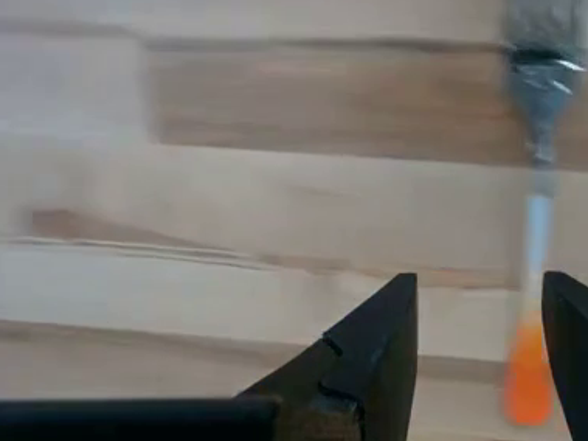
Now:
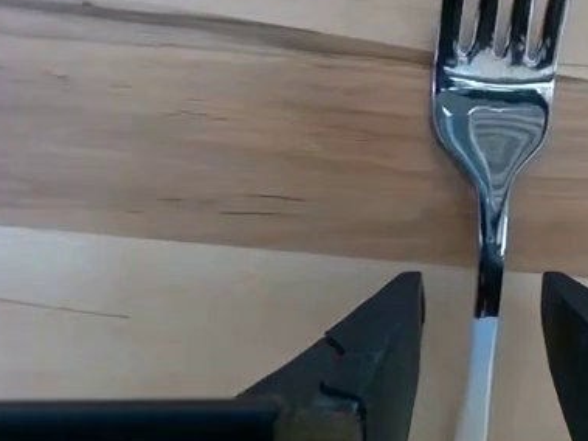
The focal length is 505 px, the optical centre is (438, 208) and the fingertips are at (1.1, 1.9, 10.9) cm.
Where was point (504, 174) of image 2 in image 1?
[551, 113]
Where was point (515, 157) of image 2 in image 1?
[557, 104]
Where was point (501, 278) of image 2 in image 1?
[552, 174]
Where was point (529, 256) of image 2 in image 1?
[571, 162]
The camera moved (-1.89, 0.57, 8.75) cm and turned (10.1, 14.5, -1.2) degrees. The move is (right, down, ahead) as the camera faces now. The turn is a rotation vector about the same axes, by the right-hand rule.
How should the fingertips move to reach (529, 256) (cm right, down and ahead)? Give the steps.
Same point in image 1: (571, 162)
Lens distortion: small
Without the rotation = (571, 162) rotated by (-10.1, -14.5, 1.2) degrees = (440, 253)
Parallax in x = 440 − 529 = -89 px
Pixels from centre = 440 − 438 = 2 px
Depth = (focal length × move right − pixels from centre × move ahead) ÷ parallax = (505 × (-1.89) − 2 × 8.75) ÷ (-89) = (-954.45 − 17.5) ÷ (-89) = -971.95 ÷ (-89) = 10.9 cm
Right of the camera = (x − centre x) × depth ÷ focal length = (529 − 438) × 10.9 ÷ 505 = 2.0 cm
Down from the camera = (y − centre y) × depth ÷ focal length = (256 − 208) × 10.9 ÷ 505 = 1.0 cm
Offset = (right, down, depth) − fingertips = (2.0, 1.0, 10.9) − (1.1, 1.9, 10.9) = (0.9, -0.9, 0.0) cm
Between the fingers? yes
